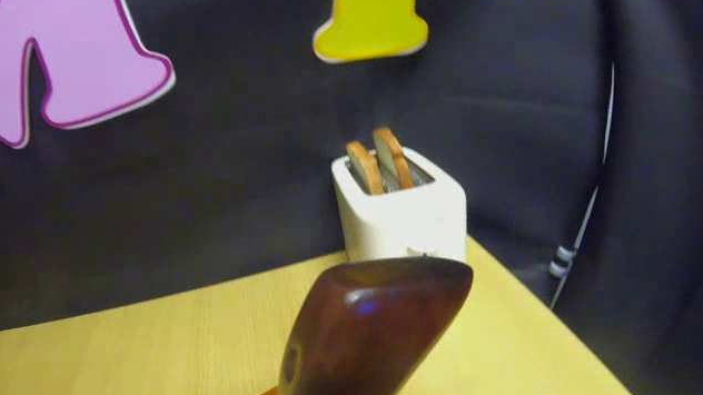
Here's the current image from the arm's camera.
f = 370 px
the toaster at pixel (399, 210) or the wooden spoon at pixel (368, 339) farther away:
The toaster.
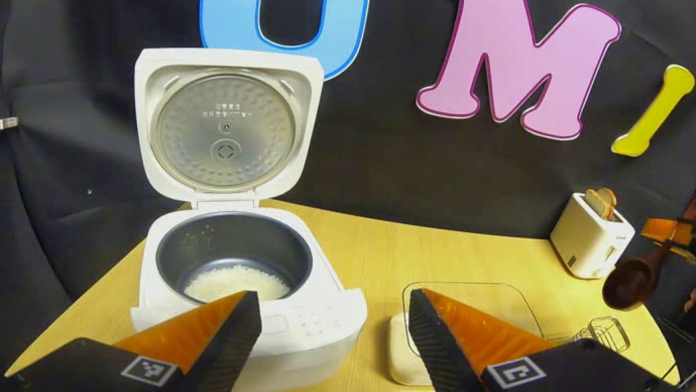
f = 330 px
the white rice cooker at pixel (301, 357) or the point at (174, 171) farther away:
The point at (174, 171).
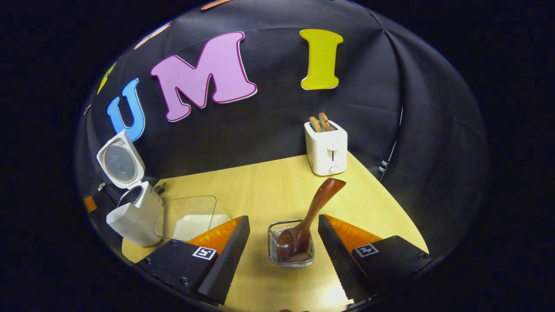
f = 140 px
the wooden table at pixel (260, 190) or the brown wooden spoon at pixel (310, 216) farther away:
The wooden table.
